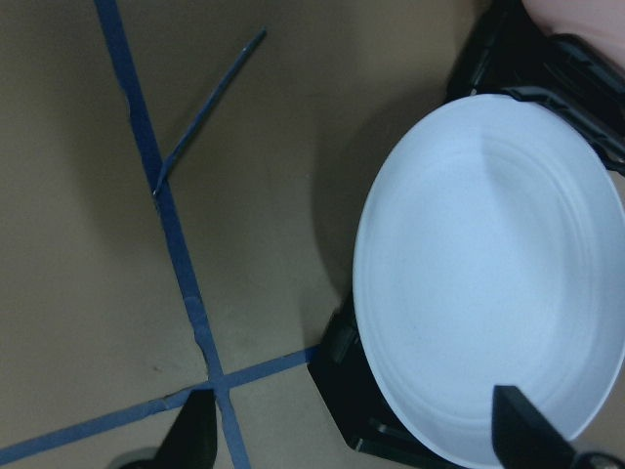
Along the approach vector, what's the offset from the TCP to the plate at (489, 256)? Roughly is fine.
13 centimetres.

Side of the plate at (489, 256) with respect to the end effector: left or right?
Right.

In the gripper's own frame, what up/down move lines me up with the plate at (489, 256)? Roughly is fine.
Up 3 centimetres.

